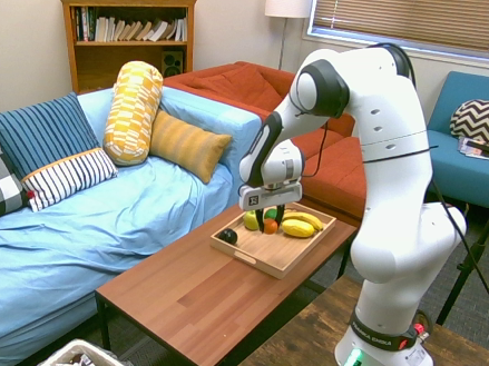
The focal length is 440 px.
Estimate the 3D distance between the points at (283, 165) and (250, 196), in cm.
18.7
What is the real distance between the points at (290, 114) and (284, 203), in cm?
41.7
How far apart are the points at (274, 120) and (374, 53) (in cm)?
27.5
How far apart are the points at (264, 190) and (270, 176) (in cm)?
16.7
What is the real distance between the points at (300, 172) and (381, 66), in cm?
42.3
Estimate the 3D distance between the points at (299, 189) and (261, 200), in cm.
12.4
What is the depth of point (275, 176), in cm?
118.3
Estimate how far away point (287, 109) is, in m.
1.02
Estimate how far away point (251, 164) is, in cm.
116.4
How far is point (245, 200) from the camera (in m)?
1.35
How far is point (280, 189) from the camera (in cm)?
134.5
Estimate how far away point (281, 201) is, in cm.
137.9
